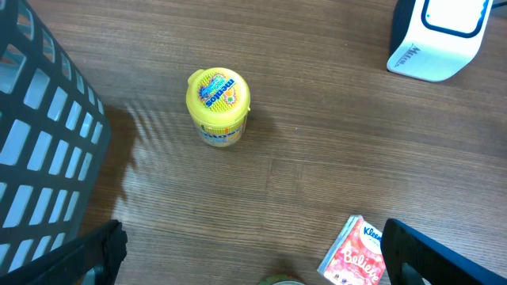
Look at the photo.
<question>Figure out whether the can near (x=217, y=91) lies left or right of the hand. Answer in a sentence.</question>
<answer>To center on the can near (x=217, y=91), the arm must translate left.</answer>
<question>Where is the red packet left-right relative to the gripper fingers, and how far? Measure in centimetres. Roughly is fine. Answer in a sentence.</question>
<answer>For the fingers to line up with the red packet, the hand should shift 10 cm right.</answer>
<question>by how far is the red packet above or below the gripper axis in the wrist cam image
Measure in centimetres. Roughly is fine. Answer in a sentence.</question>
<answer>In the tool frame, the up-or-down offset from the tool line to the red packet is 15 cm down.</answer>
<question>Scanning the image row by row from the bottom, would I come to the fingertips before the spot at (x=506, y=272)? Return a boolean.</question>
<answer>False.</answer>
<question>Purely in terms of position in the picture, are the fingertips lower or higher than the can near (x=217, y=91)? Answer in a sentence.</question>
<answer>In the picture, the fingertips appear lower than the can near (x=217, y=91).</answer>
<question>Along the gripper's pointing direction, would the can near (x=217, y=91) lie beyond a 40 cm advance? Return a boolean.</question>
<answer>False</answer>
